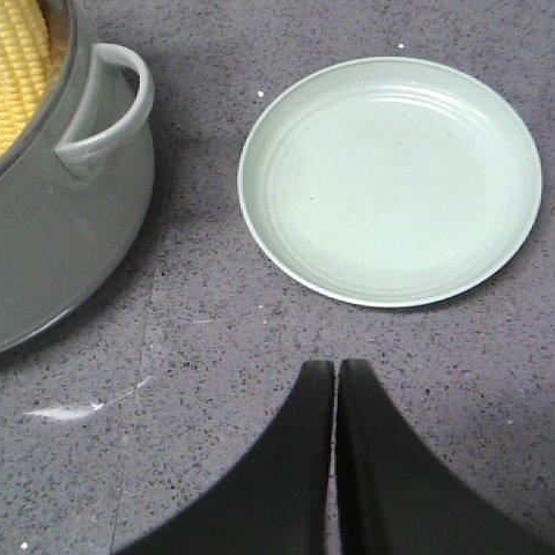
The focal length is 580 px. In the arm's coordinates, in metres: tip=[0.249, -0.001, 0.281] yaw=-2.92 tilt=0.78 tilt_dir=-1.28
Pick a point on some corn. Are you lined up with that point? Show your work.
Corn: pixel (7, 29)
Spot straight below the gripper: (358, 474)
Offset right in the picture: about -0.173 m
Offset up in the picture: about 0.202 m
Picture right, in the arm's axes = (cos(yaw), sin(yaw)) = (cos(-2.92), sin(-2.92)) = (-0.976, -0.220)
Picture up, in the arm's axes = (-sin(yaw), cos(yaw)) = (0.220, -0.976)
Move = offset right * picture right + offset up * picture up = -0.173 * (-0.976, -0.220) + 0.202 * (0.220, -0.976) = (0.213, -0.159) m
Target = tip + move = (0.249, -0.001) + (0.213, -0.159) = (0.462, -0.160) m
Distance to move = sqrt(0.213^2 + (-0.159)^2) = 0.266 m
Lined up (within 0.02 m)? 0.266 >= 0.02, so no
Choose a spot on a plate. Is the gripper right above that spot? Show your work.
Plate: pixel (390, 182)
Spot straight below the gripper: (358, 474)
Offset right in the picture: about 0.023 m
Offset up in the picture: about 0.188 m
Picture right, in the arm's axes = (cos(yaw), sin(yaw)) = (cos(-2.92), sin(-2.92)) = (-0.976, -0.220)
Picture up, in the arm's axes = (-sin(yaw), cos(yaw)) = (0.220, -0.976)
Move = offset right * picture right + offset up * picture up = 0.023 * (-0.976, -0.220) + 0.188 * (0.220, -0.976) = (0.019, -0.189) m
Target = tip + move = (0.249, -0.001) + (0.019, -0.189) = (0.268, -0.190) m
Distance to move = sqrt(0.019^2 + (-0.189)^2) = 0.190 m
Lined up (within 0.02 m)? 0.190 >= 0.02, so no
